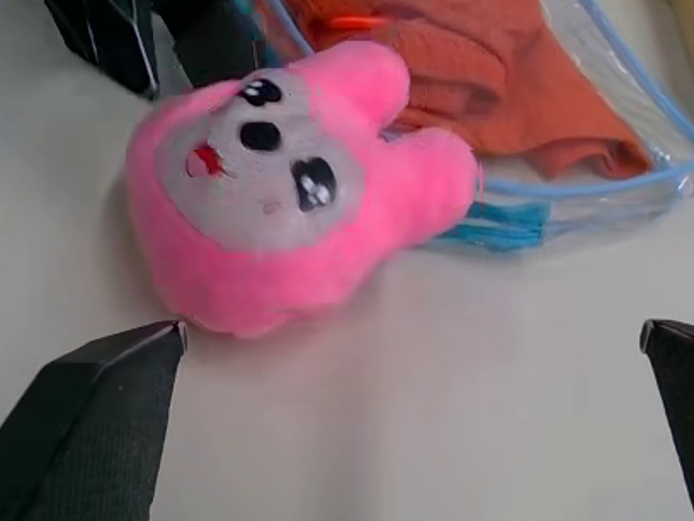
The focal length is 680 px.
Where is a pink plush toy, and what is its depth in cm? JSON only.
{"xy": [271, 196], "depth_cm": 17.2}
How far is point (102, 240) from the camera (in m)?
0.224
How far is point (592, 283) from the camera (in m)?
0.276
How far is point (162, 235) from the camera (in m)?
0.182
